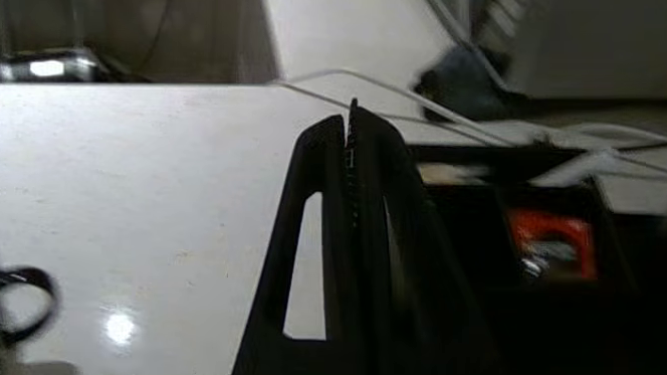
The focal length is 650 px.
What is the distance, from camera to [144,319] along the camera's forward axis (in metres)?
0.45

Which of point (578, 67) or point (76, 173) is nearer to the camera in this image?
point (76, 173)

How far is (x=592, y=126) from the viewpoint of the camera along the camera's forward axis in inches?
26.07

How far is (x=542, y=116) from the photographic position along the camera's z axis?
0.71 m

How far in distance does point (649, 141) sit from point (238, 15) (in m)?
1.34

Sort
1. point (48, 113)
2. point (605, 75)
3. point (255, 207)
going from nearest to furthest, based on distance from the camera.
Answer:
point (255, 207) → point (48, 113) → point (605, 75)

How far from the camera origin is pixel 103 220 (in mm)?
517

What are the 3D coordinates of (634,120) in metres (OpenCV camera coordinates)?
(0.324, -0.073, 0.721)

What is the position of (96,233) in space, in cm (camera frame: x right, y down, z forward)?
(-18.9, 3.7, 50.4)

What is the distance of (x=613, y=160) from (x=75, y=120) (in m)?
0.47

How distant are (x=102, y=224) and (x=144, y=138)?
0.389 ft

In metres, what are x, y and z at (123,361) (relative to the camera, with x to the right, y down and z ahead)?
(-0.140, 0.115, 0.425)

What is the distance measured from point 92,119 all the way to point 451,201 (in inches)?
14.03

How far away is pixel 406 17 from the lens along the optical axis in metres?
0.87

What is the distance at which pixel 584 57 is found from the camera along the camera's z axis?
67.1 cm

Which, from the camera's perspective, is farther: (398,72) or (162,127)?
(398,72)

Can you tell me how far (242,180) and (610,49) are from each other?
0.40 meters

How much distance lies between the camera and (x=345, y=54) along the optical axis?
0.78 meters

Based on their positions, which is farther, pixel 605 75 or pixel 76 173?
pixel 605 75

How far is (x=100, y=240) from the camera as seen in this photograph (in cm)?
49.9

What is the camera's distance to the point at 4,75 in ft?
4.28

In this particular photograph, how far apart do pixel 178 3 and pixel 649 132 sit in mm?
1400

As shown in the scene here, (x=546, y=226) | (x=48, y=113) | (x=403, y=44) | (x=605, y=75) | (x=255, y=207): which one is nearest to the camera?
(x=546, y=226)
